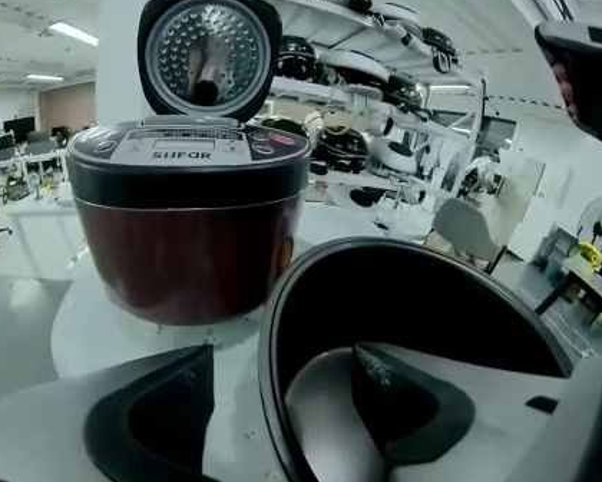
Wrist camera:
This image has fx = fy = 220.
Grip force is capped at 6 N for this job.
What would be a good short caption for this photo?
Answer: Gripper with a cooking pot beside an open rice cooker
What's the front-to-back distance from the spot at pixel x=199, y=132 to the spot at pixel x=191, y=93, relative to the camera?
Answer: 20.5 cm
How far are the dark red rice cooker at x=182, y=223 and the spot at pixel x=199, y=132 from each other?
Answer: 7.0 cm
Using depth, how far is the spot at pixel x=191, y=93 from the spot at pixel x=199, y=105?
Answer: 2.8 cm
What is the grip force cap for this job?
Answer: 6 N
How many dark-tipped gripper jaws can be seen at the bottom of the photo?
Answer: Two
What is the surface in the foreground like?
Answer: It is a pale, smooth tabletop with a curved edge.
